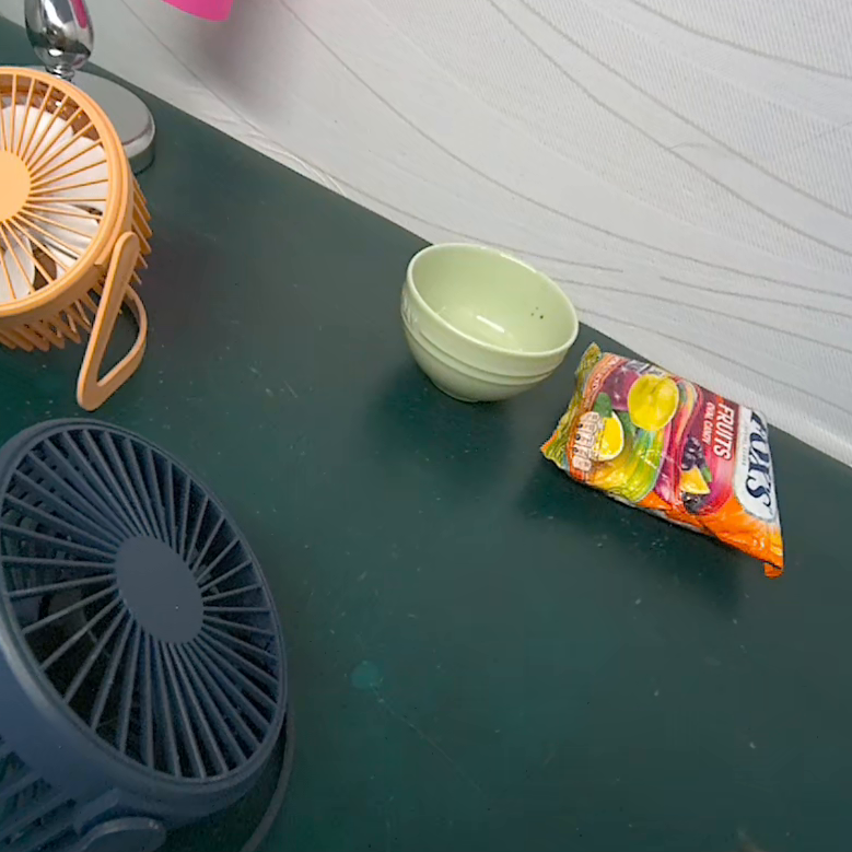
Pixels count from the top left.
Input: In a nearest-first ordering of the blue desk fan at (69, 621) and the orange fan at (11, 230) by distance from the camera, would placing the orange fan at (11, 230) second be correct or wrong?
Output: Correct
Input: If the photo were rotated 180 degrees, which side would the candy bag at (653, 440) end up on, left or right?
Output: Left
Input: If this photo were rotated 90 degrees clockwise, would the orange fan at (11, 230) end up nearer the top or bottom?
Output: Top
